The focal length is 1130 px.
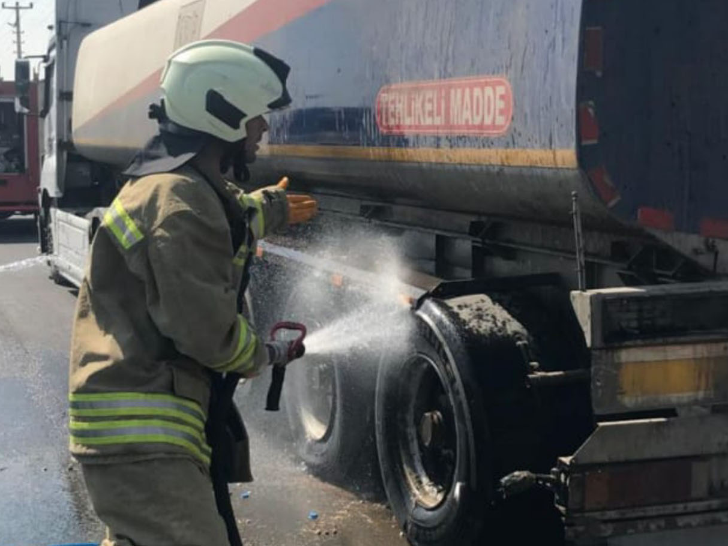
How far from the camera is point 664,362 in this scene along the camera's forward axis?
364 cm

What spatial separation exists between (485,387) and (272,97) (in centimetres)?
152

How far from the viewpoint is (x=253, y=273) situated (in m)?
7.23

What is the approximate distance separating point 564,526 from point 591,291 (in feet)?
2.63

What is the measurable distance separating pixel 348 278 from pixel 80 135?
6.78m

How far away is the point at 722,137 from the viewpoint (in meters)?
3.79

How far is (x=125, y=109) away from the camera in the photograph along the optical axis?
31.1 ft

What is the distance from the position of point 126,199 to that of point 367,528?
114 inches

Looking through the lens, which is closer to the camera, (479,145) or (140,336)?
(140,336)

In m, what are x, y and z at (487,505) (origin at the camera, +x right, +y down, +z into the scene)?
(0.45, 0.86, 4.14)

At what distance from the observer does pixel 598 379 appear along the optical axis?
3.59 metres

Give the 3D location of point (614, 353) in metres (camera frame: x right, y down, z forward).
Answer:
(0.80, 0.26, 3.58)

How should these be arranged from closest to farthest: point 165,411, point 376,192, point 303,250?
point 165,411, point 376,192, point 303,250

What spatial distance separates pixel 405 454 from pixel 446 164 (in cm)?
133

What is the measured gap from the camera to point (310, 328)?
624 centimetres

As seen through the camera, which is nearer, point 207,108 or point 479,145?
point 207,108

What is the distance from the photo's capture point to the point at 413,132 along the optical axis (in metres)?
4.73

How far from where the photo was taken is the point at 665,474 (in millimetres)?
3732

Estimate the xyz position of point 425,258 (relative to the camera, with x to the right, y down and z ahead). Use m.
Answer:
(0.30, -0.07, 5.48)

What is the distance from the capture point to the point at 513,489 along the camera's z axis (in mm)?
3909

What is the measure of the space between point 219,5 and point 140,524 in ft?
15.9

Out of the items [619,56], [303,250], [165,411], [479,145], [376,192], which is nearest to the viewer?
[165,411]

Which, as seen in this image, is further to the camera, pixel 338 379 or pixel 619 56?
pixel 338 379
